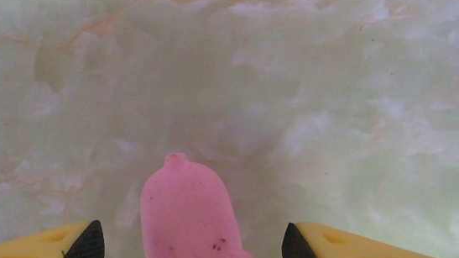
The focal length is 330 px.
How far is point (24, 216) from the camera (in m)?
0.123
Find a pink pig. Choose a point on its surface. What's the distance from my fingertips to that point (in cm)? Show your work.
Where the fingertips would meet: pixel (194, 218), depth ≈ 9.5 cm
Pink pig: pixel (196, 257), depth ≈ 9.5 cm
Ahead = object depth − fingertip depth = 9.5 − 9.5 = 0.0 cm
Right of the fingertips ≈ 0.1 cm
Down from the fingertips ≈ 1.2 cm
Total distance = √(ahead² + right² + down²) = √(0.0² + 0.1² + 1.2²) = 1.2 cm
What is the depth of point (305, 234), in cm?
8.1
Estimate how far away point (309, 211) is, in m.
0.122
